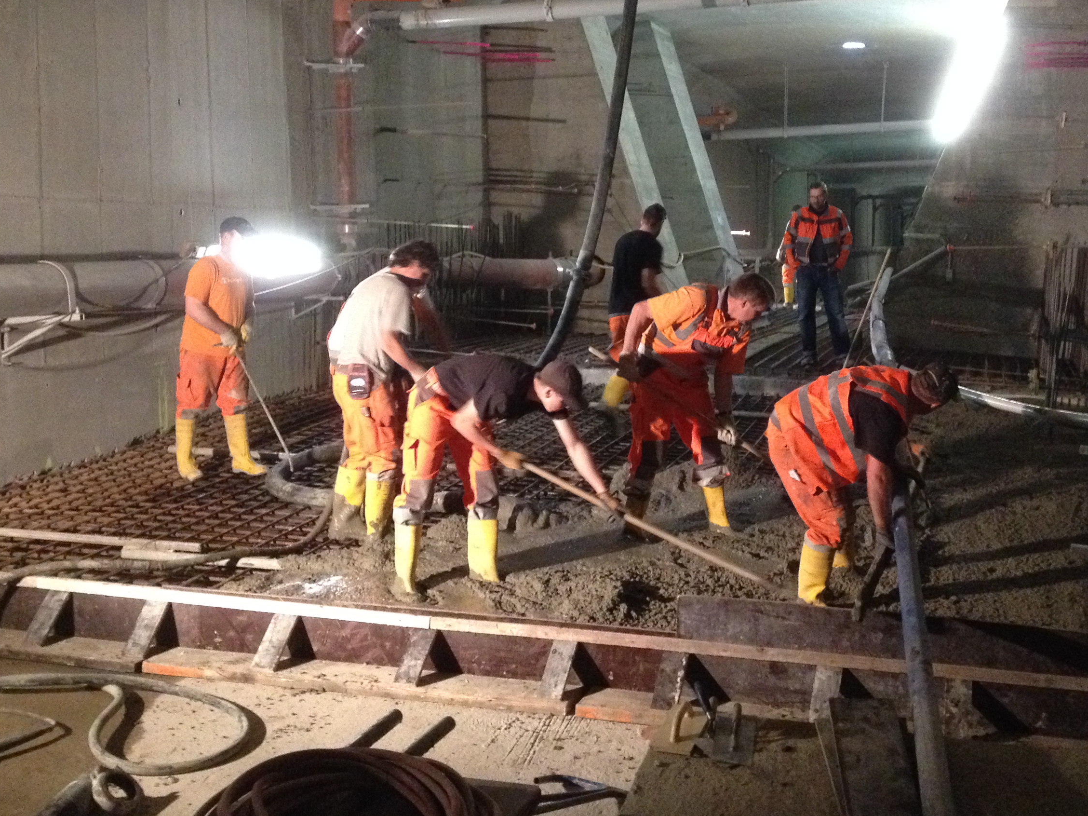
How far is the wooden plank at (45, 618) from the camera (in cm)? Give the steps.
Opposite edges: (49, 589), (49, 644)
Actual size ≈ 25.7 cm
Apparent size = 644 - 589 = 55 px
Focal length ≈ 990 px
Distance from the camera = focal length * actual size / apparent size = 990 * 25.7 / 55 = 462.6 cm
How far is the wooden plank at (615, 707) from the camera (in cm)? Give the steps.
Opposite edges: (577, 702), (666, 713)
Actual size ≈ 36.9 cm
Apparent size = sqrt((666 - 577)^2 + (713 - 702)^2) = 90 px
Distance from the camera = focal length * actual size / apparent size = 990 * 36.9 / 90 = 405.9 cm
